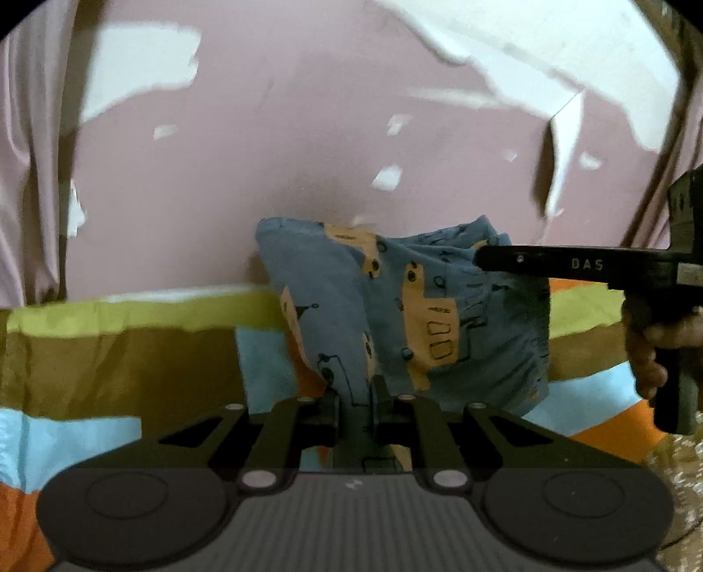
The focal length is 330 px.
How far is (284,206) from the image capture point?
0.981ft

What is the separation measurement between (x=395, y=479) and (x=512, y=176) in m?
0.39

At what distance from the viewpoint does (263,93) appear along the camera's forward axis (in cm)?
22.4

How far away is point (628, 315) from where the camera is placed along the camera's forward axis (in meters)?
0.16

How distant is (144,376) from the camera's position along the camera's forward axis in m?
0.18

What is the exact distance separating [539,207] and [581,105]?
166mm

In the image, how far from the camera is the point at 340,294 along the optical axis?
16.0 cm

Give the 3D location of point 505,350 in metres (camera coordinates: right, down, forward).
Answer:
(0.099, 0.032, 0.200)

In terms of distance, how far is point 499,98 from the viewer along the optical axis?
0.910 feet

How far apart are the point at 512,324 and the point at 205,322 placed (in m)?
0.22

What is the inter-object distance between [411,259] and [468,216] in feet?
0.64

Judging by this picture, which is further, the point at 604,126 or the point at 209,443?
the point at 604,126

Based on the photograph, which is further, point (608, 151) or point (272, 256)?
point (608, 151)

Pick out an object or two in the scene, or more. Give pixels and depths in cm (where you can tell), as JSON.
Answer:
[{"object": "striped bed cover", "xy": [123, 352], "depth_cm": 18.7}, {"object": "pants", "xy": [396, 308]}]

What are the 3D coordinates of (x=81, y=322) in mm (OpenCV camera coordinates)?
(-217, 16, 189)

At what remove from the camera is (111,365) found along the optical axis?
17.9 cm

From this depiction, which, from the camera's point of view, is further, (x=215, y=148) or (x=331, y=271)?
(x=215, y=148)

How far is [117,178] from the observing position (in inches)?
8.70
